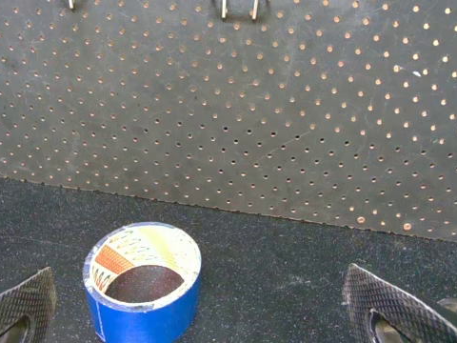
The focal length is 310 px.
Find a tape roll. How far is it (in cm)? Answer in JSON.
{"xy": [143, 261], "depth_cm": 29.0}
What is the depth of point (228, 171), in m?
0.362
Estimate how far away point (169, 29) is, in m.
0.305
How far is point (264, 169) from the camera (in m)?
0.354
